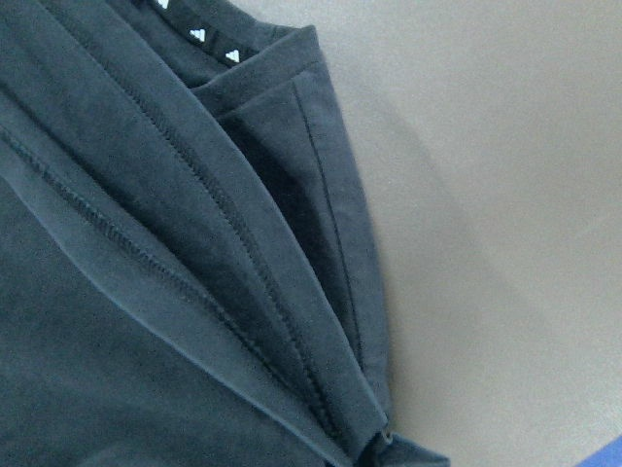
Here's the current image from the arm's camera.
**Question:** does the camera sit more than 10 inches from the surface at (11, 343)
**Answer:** No

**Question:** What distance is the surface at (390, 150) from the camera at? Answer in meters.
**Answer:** Approx. 0.194 meters

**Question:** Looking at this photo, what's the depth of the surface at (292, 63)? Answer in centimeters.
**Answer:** Approx. 18.9 centimeters

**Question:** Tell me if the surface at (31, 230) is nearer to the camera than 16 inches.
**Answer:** Yes

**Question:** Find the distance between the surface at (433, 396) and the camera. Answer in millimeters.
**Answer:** Approx. 193 millimeters

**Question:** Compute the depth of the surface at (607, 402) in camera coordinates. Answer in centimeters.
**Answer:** Approx. 18.6 centimeters

